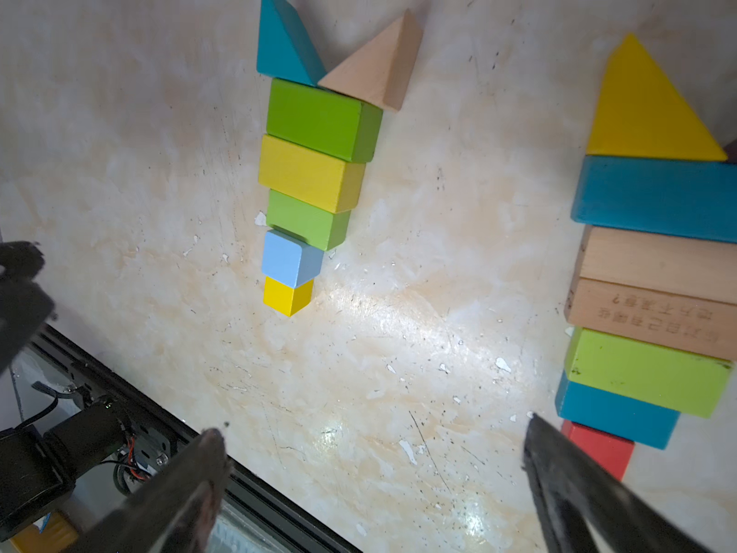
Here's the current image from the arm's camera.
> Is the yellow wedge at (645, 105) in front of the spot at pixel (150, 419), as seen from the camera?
Yep.
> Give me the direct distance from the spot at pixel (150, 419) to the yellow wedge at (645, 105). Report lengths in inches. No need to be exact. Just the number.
20
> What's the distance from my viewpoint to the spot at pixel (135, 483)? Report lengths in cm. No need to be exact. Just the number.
45
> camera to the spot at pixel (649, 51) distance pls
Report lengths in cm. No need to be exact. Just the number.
13
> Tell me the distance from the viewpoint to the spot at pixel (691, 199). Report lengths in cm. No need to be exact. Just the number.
13
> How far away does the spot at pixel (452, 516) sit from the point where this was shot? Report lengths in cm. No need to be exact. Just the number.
25
